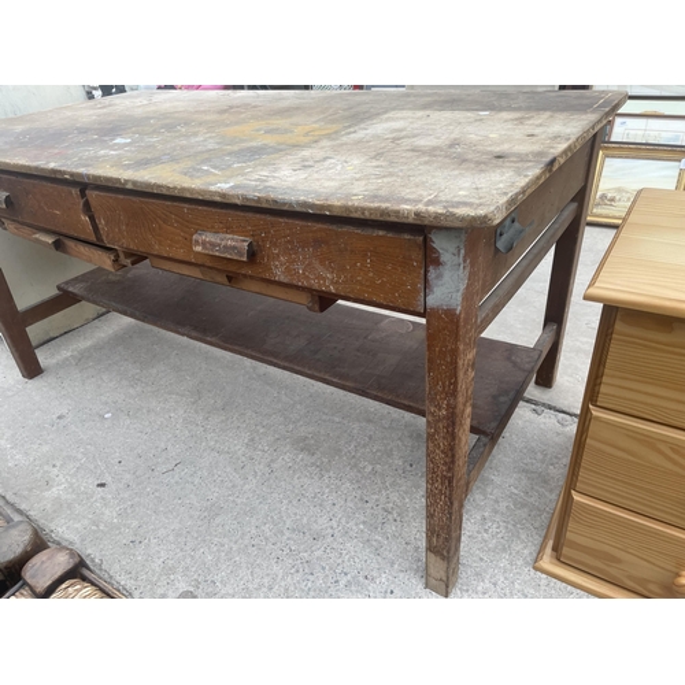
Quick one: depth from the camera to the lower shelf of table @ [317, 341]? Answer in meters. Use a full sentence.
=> The camera is separated from the lower shelf of table @ [317, 341] by 1.934 m.
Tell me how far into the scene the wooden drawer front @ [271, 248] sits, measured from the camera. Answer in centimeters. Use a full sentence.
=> From where the picture was taken, the wooden drawer front @ [271, 248] is about 133.1 cm away.
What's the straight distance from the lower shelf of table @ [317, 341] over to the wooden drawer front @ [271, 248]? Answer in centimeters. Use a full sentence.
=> A string stretched from the lower shelf of table @ [317, 341] to the wooden drawer front @ [271, 248] would measure 62.9 cm.
